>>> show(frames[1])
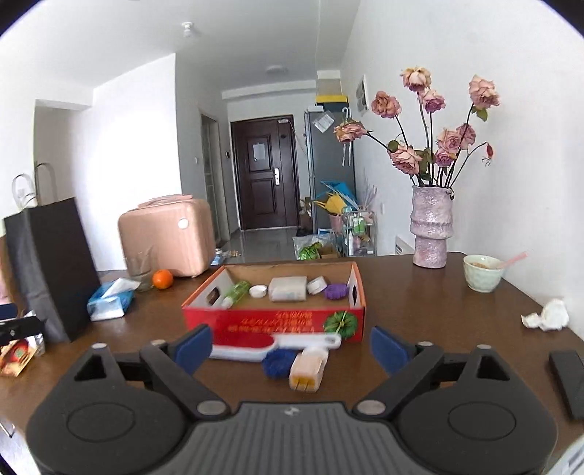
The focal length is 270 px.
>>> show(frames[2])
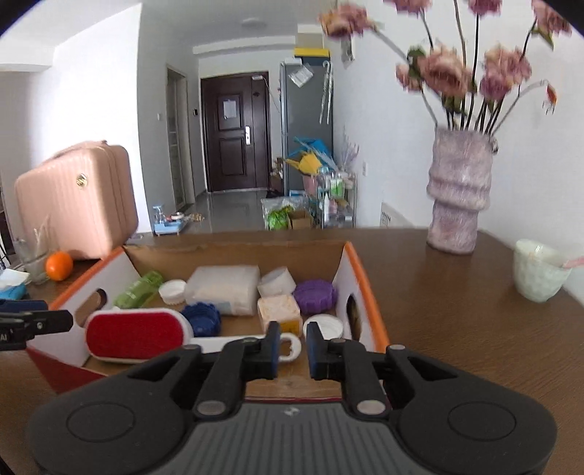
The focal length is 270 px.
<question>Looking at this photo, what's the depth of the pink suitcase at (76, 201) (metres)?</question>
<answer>0.39</answer>
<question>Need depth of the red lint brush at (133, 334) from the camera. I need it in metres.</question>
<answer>0.22</answer>
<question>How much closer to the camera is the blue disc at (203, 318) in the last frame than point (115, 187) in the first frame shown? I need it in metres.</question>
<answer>2.47</answer>
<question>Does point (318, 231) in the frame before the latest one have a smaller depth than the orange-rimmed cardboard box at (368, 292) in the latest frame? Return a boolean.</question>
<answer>False</answer>
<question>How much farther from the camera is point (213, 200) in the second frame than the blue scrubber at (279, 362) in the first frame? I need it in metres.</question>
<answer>3.78</answer>
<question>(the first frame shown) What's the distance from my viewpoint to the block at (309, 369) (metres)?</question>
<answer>0.35</answer>
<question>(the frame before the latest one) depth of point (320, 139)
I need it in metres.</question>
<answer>2.99</answer>
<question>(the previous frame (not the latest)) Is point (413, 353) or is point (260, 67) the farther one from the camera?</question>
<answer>point (260, 67)</answer>
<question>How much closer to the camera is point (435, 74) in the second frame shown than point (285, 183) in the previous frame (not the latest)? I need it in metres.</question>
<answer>4.59</answer>
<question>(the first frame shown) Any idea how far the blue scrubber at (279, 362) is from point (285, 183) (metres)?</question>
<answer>4.74</answer>
